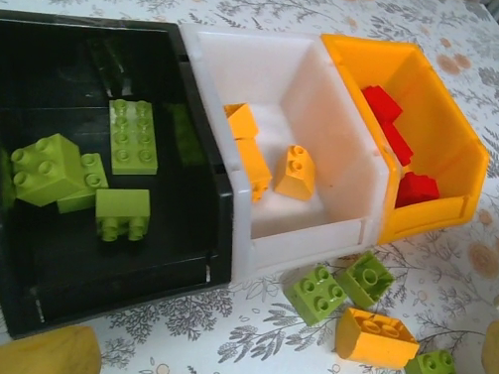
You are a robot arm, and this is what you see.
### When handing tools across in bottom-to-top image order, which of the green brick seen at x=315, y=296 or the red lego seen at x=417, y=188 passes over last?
the red lego

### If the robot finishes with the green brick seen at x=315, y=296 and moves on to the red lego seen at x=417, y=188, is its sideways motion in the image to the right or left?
right

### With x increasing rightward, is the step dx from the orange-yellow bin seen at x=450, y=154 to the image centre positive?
no

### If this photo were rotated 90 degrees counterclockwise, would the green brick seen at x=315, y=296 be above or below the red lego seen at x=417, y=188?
below

